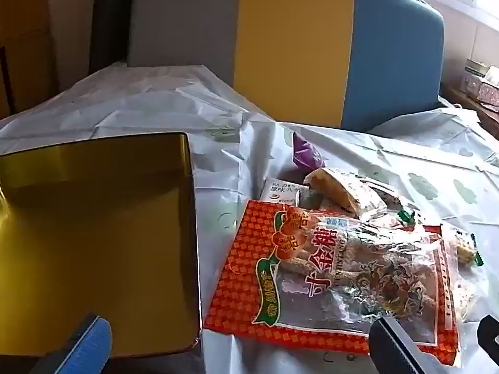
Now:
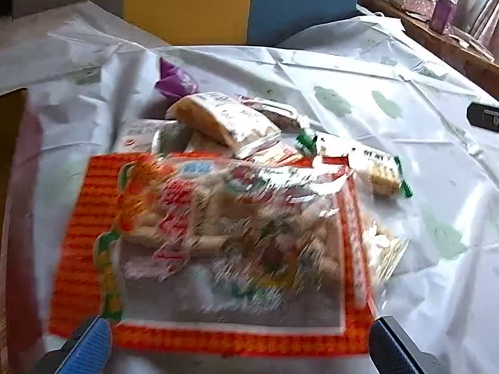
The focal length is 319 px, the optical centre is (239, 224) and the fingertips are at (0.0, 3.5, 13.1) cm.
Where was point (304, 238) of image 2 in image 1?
[412, 279]
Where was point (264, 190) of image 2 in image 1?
[386, 243]
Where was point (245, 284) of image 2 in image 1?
[371, 306]
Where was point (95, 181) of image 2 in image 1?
[253, 220]
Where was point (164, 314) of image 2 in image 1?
[310, 321]
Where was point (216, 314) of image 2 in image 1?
[350, 325]
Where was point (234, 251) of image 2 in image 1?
[364, 282]
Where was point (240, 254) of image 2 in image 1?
[368, 285]
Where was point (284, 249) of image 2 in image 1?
[398, 285]
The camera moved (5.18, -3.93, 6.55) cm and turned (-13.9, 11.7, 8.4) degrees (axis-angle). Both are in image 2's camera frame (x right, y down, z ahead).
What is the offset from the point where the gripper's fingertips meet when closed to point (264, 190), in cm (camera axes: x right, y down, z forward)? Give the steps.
Same point in image 1: (386, 243)
Lens distortion: too large to triangulate
Estimated depth ≈ 19.6 cm
Right of the camera = (x - centre x) * depth / focal length = (264 - 239) * 19.6 / 319 = 1.5 cm
Down from the camera = (y - centre y) * depth / focal length = (190 - 224) * 19.6 / 319 = -2.1 cm
Offset = (right, down, depth) - fingertips = (1.5, -2.1, 19.6) - (0.0, 3.5, 13.1) = (1.5, -5.6, 6.5) cm
If I closed now, would that point be between the fingertips? no
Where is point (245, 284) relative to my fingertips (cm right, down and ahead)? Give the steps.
Same point in image 1: (371, 306)
Lens distortion: too large to triangulate
Estimated depth ≈ 17.4 cm
Right of the camera = (x - centre x) * depth / focal length = (245 - 239) * 17.4 / 319 = 0.3 cm
Down from the camera = (y - centre y) * depth / focal length = (284 - 224) * 17.4 / 319 = 3.3 cm
Offset = (right, down, depth) - fingertips = (0.3, 3.3, 17.4) - (0.0, 3.5, 13.1) = (0.3, -0.2, 4.3) cm
If I closed now, would that point be between the fingertips? no
